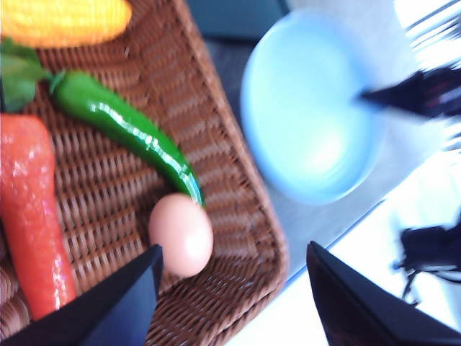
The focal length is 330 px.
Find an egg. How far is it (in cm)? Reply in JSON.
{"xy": [180, 223], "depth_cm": 22.5}
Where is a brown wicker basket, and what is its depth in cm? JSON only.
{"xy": [155, 65], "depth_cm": 27.5}
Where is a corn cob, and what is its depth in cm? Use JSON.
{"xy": [36, 23], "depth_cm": 19.8}
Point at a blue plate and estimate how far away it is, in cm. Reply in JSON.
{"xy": [314, 137], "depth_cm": 39.2}
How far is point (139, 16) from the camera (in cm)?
27.3
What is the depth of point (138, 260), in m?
0.110
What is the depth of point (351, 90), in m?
0.400
